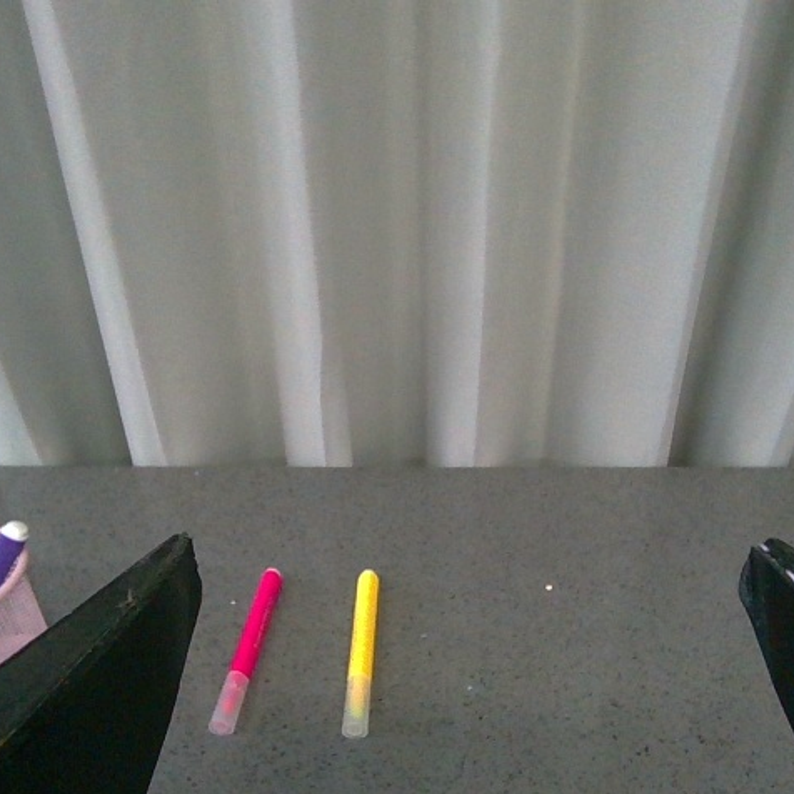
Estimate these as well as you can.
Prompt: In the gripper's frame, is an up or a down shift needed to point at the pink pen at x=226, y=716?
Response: Down.

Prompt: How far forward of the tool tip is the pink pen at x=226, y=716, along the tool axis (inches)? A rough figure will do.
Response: 7 inches.

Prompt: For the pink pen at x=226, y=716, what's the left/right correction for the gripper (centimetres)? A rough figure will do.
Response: Left 12 centimetres.

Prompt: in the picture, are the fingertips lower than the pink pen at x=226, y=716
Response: No.

